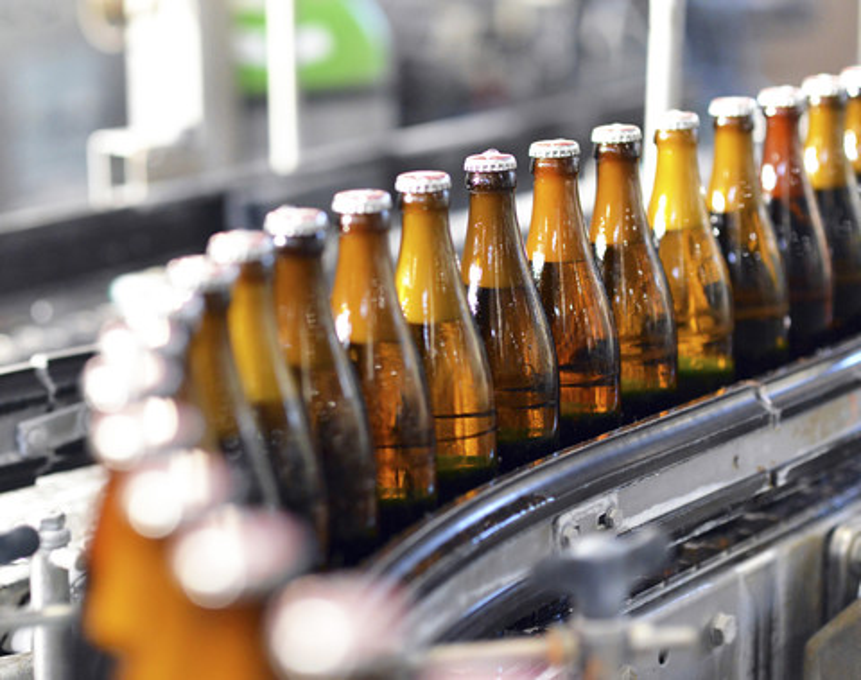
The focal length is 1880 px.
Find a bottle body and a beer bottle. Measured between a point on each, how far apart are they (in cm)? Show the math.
Bottle body: pixel (386, 370), depth ≈ 122.6 cm
Beer bottle: pixel (325, 379), depth ≈ 118.0 cm
Offset in the image plane ≈ 3.7 cm
Depth offset = 122.6 - 118.0 = 4.6 cm
Straight-line distance = sqrt(offset in the image plane^2 + depth offset^2) = sqrt(3.7^2 + 4.6^2) = 5.9 cm
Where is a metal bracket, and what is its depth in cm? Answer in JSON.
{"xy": [51, 431], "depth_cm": 159.9}
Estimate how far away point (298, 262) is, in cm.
115.9
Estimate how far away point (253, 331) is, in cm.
111.0
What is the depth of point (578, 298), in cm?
135.8
